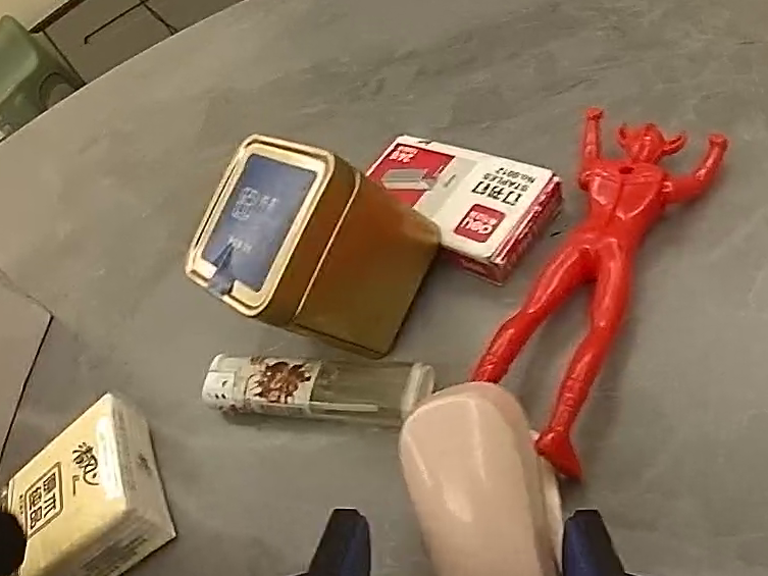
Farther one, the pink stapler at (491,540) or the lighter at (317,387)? the lighter
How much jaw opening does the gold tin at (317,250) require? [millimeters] 46 millimeters
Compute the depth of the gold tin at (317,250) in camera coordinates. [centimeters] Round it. 15 centimeters
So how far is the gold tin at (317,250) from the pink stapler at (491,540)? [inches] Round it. 3 inches
